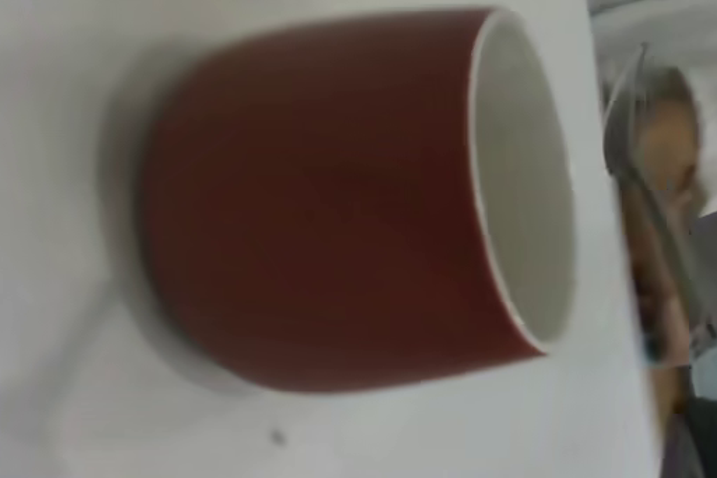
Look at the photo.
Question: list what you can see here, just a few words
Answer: dark red cup, white surface, blurry person, shiny metal thing

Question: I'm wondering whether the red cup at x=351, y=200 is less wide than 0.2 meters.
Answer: yep

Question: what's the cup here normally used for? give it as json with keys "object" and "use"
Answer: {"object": "cup", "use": "holding drinks"}

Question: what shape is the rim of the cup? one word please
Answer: round

